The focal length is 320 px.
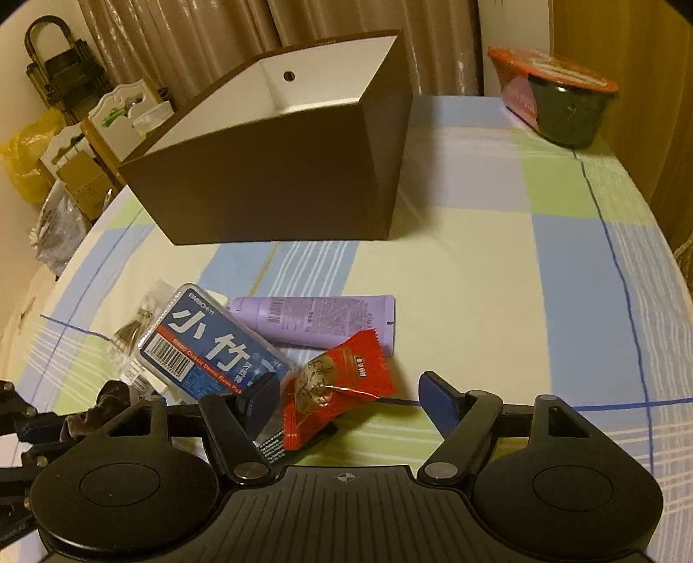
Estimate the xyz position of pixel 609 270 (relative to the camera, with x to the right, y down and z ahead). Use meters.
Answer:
(0.201, -0.022, 0.186)

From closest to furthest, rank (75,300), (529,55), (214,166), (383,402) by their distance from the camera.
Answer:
1. (383,402)
2. (214,166)
3. (529,55)
4. (75,300)

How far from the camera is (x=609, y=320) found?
166 millimetres

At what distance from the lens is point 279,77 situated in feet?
1.421

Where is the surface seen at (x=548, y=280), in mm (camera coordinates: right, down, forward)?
(143, -13, 197)

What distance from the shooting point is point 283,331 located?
0.656 ft

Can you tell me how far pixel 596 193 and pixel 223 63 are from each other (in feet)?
4.882

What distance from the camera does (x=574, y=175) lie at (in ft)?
0.827

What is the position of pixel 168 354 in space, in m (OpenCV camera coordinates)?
(-0.094, 0.029, 0.150)

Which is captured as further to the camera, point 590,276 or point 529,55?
point 529,55

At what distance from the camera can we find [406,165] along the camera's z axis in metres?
0.307

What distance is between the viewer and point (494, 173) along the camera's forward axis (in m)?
0.274

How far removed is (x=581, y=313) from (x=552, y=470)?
0.571 feet

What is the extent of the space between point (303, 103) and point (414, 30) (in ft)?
2.821

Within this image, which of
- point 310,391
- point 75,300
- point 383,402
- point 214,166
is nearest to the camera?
point 310,391

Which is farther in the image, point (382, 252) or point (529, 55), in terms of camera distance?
point (529, 55)

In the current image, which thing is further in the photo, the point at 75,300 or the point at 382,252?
the point at 75,300

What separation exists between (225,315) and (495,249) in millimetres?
192

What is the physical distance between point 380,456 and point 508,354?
96 mm

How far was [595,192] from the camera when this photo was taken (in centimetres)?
23.3

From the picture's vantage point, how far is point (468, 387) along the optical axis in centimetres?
17.1

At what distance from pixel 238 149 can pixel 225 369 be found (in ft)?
0.484

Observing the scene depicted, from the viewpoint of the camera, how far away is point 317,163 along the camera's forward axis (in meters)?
0.201
